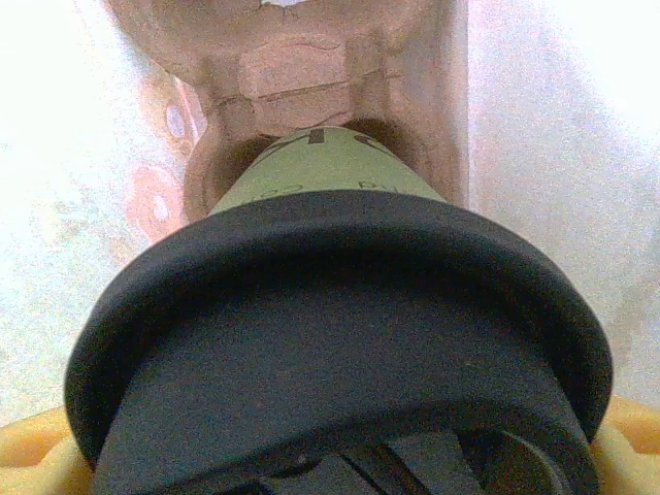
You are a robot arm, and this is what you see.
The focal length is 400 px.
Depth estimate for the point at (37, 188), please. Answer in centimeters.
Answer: 19.0 centimeters from the camera.
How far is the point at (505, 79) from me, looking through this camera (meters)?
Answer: That's 0.179 meters.
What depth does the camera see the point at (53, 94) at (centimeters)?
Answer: The camera is 17.1 centimeters from the point at (53, 94).
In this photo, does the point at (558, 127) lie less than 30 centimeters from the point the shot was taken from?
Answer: Yes.
